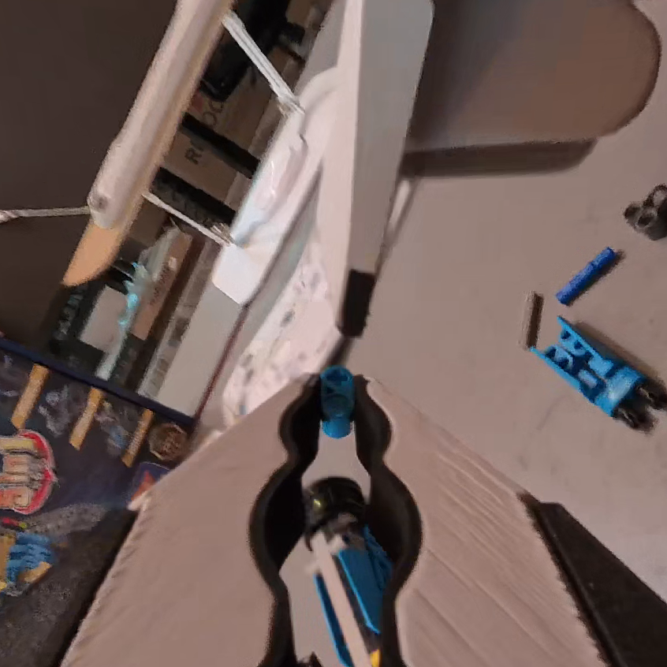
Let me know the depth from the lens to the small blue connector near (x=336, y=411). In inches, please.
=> 5.4 inches
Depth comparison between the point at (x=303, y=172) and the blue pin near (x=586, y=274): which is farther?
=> the point at (x=303, y=172)
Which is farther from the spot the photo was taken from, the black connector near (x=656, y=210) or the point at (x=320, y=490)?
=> the point at (x=320, y=490)
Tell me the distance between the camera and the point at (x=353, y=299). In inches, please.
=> 5.6 inches
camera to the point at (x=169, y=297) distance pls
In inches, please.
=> 161.4 inches
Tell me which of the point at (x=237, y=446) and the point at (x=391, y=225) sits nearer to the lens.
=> the point at (x=237, y=446)
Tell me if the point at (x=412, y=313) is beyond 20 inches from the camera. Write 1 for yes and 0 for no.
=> 0
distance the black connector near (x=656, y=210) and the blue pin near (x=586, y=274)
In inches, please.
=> 1.1 inches
